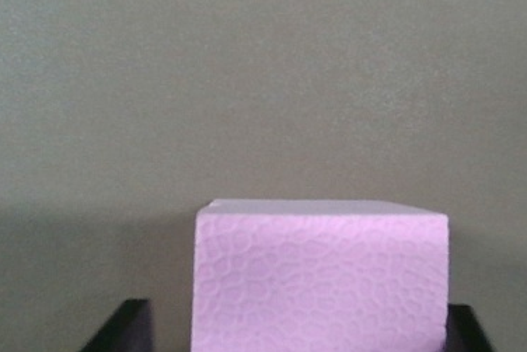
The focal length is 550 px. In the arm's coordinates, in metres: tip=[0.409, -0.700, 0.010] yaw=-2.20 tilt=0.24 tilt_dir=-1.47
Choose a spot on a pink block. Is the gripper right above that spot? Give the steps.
Pink block: pixel (321, 327)
Where the gripper would land: (298, 334)
Offset right in the image ≈ 0.001 m
Offset up in the image ≈ 0.013 m
Image right, in the arm's axes = (cos(yaw), sin(yaw)) = (cos(-2.20), sin(-2.20)) = (-0.589, -0.808)
Image up, in the arm's axes = (-sin(yaw), cos(yaw)) = (0.808, -0.589)
Move = offset right · image right + offset up · image up = 0.001 · (-0.589, -0.808) + 0.013 · (0.808, -0.589) = (0.010, -0.008) m
New position = tip + move = (0.409, -0.700) + (0.010, -0.008) = (0.419, -0.708) m
Length of the move = √(0.010² + (-0.008)²) = 0.013 m
Lined up (within 0.02 m)? 0.013 < 0.02, so yes
